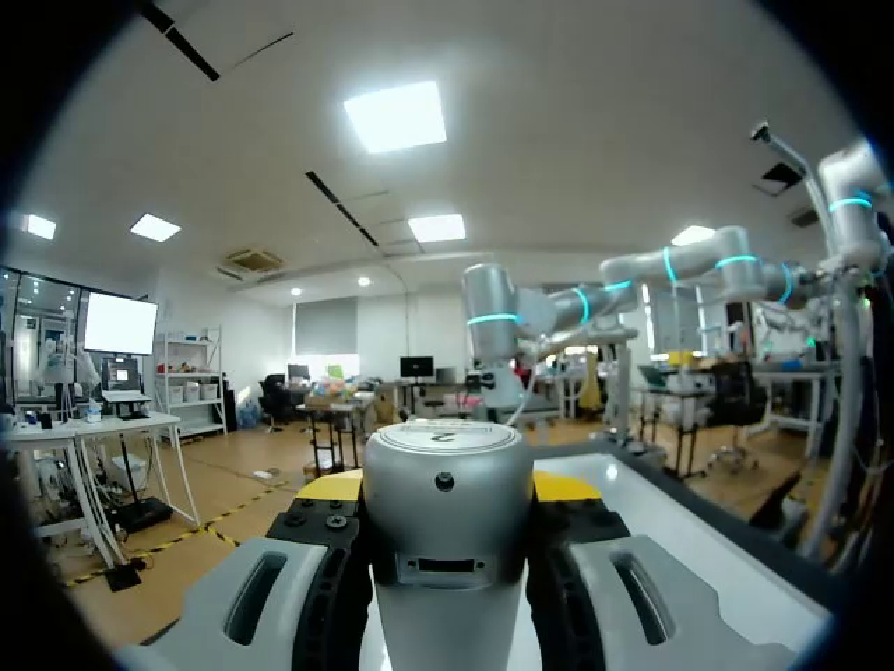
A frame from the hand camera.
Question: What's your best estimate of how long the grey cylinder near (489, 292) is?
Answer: 19.0 cm

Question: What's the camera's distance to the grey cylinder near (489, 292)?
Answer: 56.3 cm

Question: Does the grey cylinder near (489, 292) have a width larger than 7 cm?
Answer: Yes

